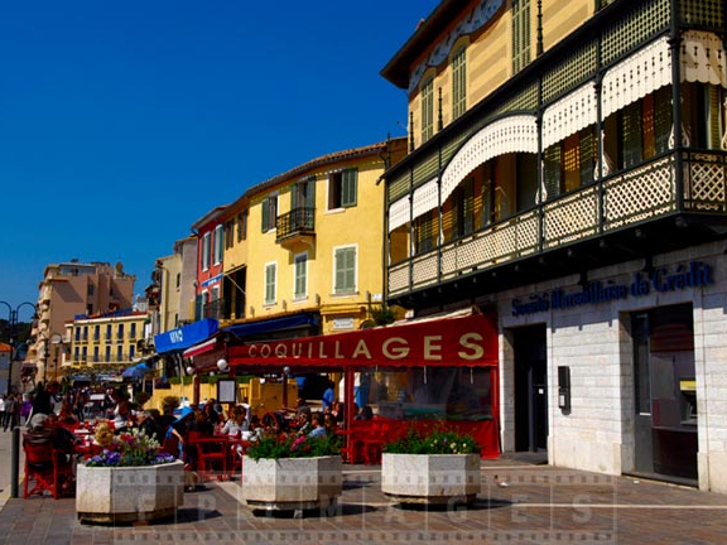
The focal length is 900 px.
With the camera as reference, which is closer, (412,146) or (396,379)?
(396,379)

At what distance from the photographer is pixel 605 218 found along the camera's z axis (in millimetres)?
14203

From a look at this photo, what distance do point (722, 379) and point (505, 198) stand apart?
25.1 feet

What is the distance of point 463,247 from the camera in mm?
19719

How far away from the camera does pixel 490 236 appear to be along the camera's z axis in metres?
18.4

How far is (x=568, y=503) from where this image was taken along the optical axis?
38.3ft

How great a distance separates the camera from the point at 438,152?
2138cm

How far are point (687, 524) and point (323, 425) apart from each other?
7806 mm

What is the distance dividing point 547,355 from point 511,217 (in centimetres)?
284

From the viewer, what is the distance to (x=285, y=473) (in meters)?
10.3

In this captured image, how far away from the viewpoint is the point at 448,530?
31.1 feet

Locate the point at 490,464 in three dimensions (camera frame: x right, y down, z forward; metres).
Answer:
(2.41, 3.65, 17.16)

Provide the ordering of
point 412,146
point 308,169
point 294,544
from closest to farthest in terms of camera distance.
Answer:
point 294,544, point 412,146, point 308,169

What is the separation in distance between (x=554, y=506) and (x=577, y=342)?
17.9ft

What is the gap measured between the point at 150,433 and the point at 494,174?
982 centimetres

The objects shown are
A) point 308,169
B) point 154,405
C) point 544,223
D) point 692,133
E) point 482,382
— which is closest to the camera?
point 692,133

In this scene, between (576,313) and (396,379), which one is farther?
(396,379)

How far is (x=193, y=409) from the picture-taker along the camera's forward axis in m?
17.1

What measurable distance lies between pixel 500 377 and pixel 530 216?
169 inches

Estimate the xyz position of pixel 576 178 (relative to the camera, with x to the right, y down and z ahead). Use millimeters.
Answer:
(3928, -1737, 16688)

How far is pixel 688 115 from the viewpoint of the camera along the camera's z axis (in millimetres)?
13453

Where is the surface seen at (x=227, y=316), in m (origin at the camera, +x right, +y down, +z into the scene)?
(-6.51, 2.09, 43.31)
